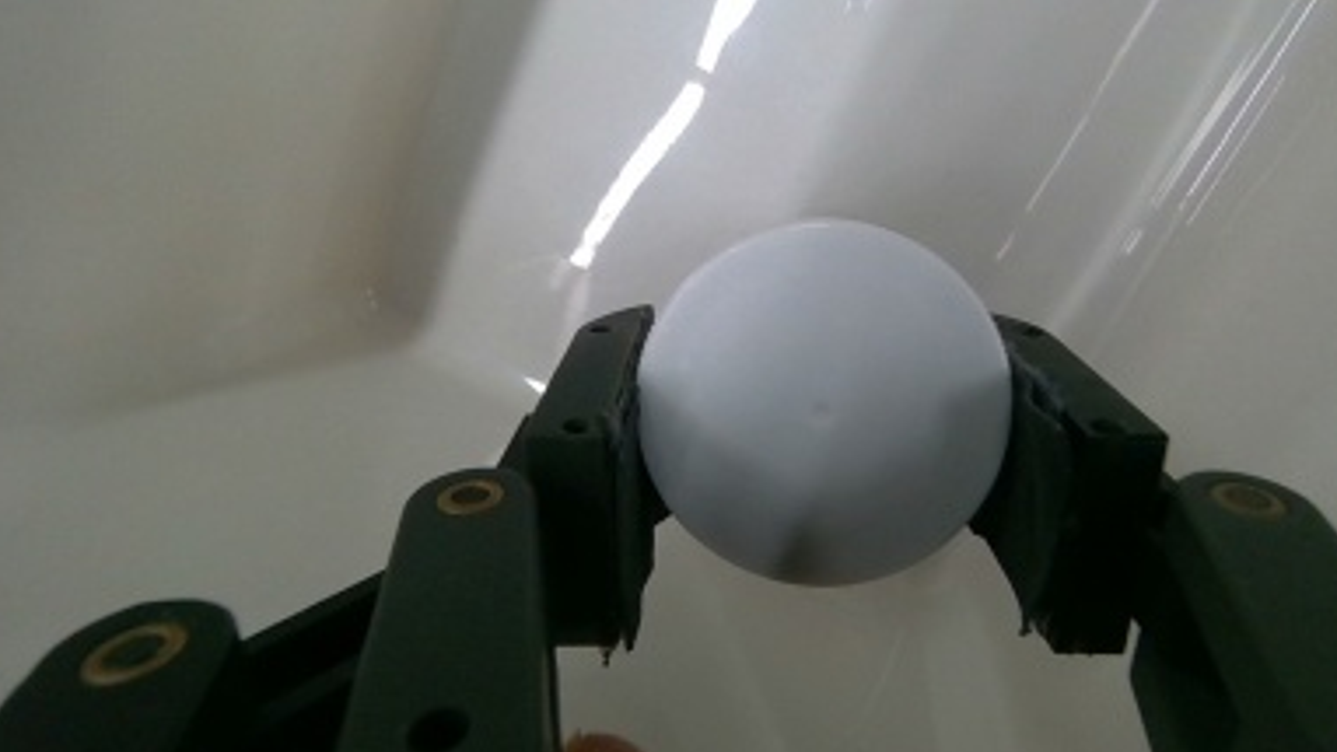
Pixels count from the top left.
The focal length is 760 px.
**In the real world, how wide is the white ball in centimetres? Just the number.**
4.4

